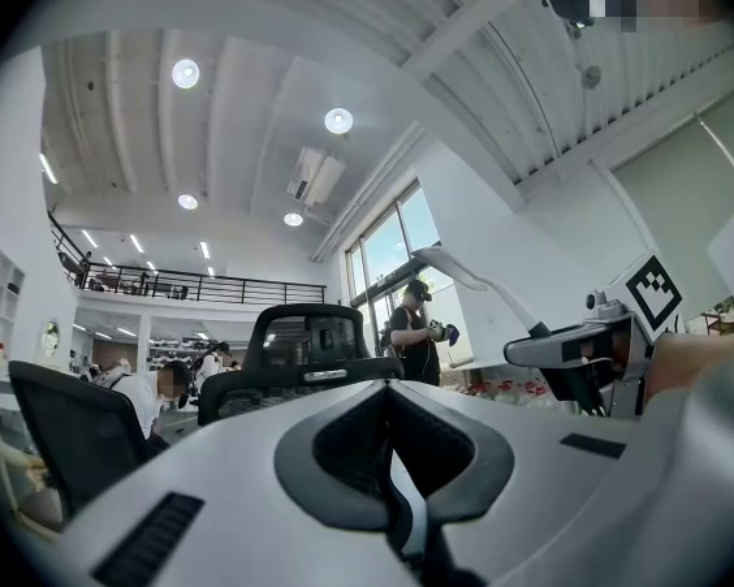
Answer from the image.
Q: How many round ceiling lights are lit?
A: There are four round ceiling lights lit.
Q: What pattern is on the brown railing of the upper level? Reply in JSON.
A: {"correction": "The railing is black, not brown.", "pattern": "horizontal bars"}
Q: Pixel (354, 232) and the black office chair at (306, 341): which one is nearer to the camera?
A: black office chair at (306, 341)
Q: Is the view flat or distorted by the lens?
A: Distorted, wide fisheye view
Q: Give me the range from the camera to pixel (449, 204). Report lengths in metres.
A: 2.76
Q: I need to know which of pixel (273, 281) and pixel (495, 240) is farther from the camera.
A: pixel (273, 281)
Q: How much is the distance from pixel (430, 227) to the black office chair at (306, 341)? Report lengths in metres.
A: 3.58
